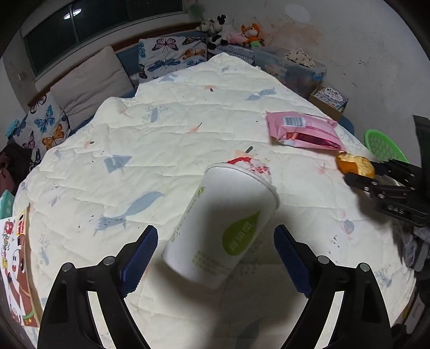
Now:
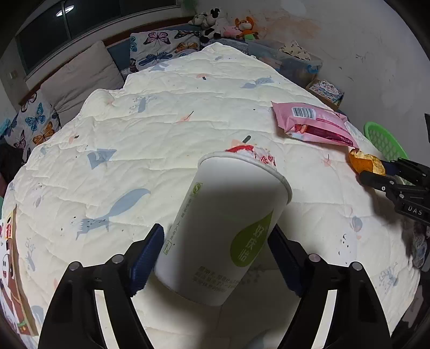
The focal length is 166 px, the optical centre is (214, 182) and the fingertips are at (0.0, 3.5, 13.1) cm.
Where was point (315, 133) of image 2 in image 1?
[305, 139]
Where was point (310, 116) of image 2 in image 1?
[300, 125]
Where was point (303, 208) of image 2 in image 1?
[297, 211]
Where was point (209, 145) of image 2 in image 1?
[215, 155]
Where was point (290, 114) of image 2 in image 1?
[281, 123]
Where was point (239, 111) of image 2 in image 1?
[243, 122]
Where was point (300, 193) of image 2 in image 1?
[295, 198]
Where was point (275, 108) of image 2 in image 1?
[269, 117]
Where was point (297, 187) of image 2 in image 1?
[292, 192]
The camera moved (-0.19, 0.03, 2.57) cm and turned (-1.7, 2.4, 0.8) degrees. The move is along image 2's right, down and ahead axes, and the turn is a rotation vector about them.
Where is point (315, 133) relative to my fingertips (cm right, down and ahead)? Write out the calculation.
In image 1: (305, 139)
Lens distortion: too large to triangulate
Estimated depth ≈ 17.1 cm
Right of the camera ≈ 12.6 cm
Down from the camera ≈ -6.2 cm
Offset = (right, down, depth) − fingertips = (12.6, -6.2, 17.1) − (0.0, 3.5, 13.1) = (12.6, -9.7, 4.0) cm
Would the fingertips close on that exact spot? no
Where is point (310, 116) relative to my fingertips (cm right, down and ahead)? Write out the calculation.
In image 1: (300, 125)
Lens distortion: too large to triangulate
Estimated depth ≈ 16.5 cm
Right of the camera ≈ 11.7 cm
Down from the camera ≈ -8.0 cm
Offset = (right, down, depth) − fingertips = (11.7, -8.0, 16.5) − (0.0, 3.5, 13.1) = (11.7, -11.5, 3.4) cm
Would the fingertips close on that exact spot? no
